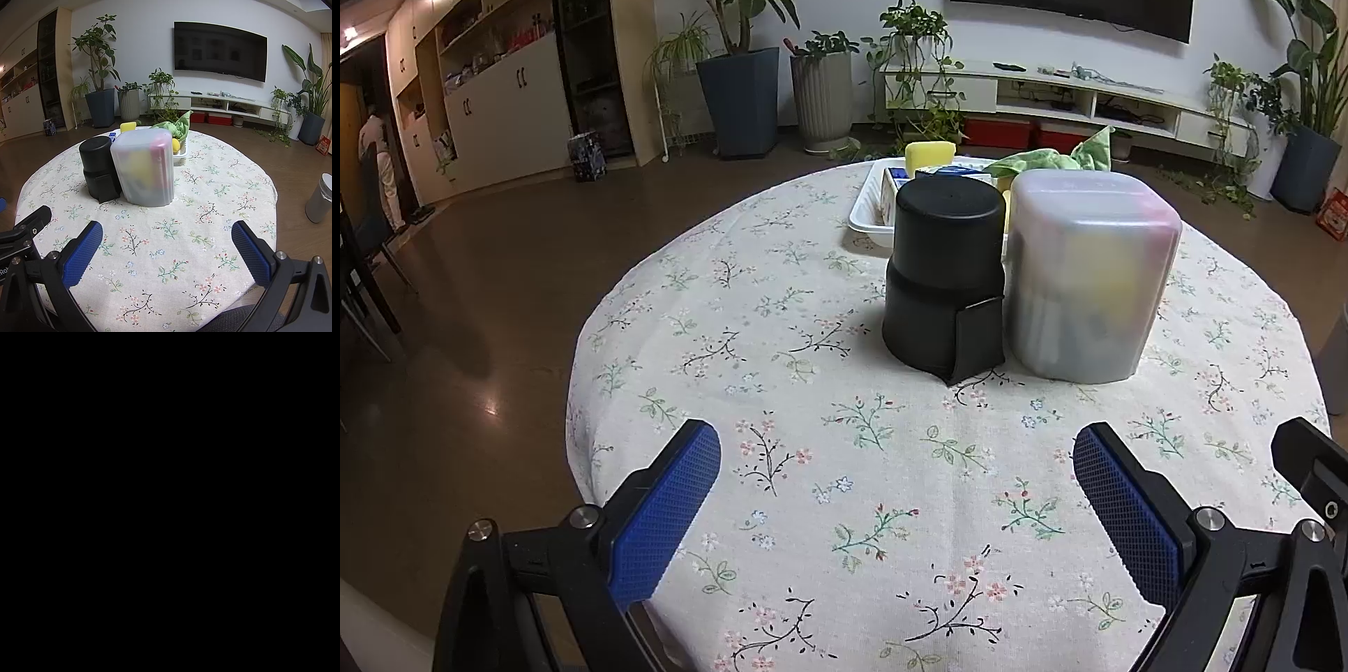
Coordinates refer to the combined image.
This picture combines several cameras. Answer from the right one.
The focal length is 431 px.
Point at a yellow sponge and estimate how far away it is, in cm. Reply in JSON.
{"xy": [930, 156], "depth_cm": 47.5}
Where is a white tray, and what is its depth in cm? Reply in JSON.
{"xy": [868, 210], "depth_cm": 43.7}
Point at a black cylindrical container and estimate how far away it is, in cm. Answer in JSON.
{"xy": [944, 269], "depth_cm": 25.3}
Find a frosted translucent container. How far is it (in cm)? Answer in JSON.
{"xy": [1091, 273], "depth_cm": 23.3}
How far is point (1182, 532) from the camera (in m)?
0.056
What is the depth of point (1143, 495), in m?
0.069
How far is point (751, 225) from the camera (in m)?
0.458
